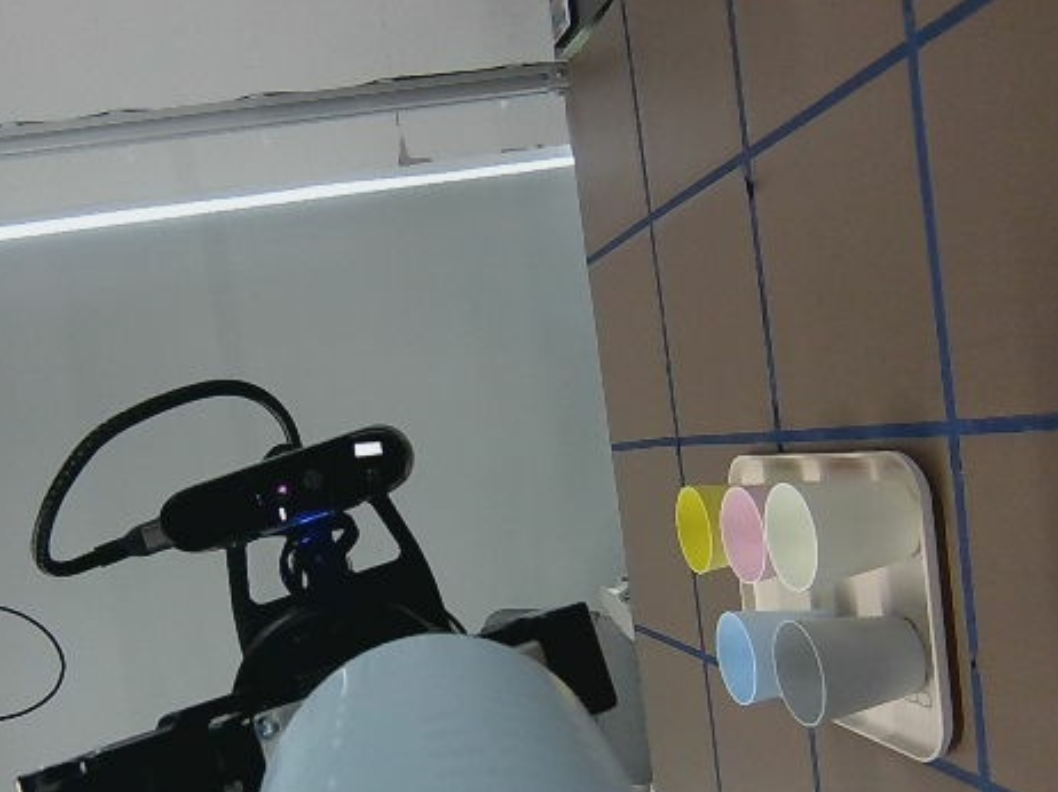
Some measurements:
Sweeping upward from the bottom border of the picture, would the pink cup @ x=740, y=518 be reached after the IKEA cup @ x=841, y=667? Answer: yes
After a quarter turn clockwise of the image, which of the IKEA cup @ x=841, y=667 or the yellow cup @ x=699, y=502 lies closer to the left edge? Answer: the IKEA cup
